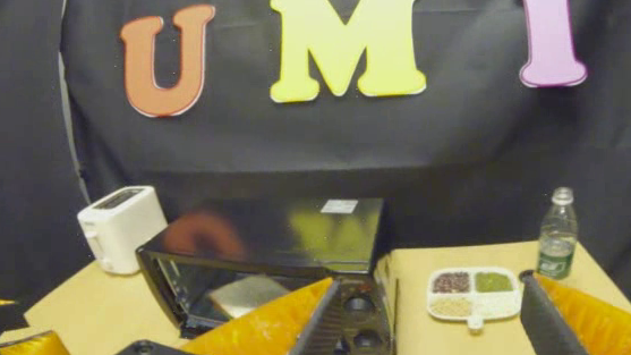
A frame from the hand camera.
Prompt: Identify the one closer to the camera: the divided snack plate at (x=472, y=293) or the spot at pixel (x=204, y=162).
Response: the divided snack plate at (x=472, y=293)

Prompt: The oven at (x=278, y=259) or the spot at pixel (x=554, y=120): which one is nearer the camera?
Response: the oven at (x=278, y=259)

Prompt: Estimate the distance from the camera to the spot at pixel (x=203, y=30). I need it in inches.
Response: 30.8 inches

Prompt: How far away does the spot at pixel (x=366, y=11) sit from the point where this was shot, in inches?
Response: 27.7 inches

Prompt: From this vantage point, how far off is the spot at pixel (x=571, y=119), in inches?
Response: 24.4 inches

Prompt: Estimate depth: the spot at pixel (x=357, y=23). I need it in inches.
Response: 28.2 inches

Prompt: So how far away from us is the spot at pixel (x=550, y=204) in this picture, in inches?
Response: 27.0 inches

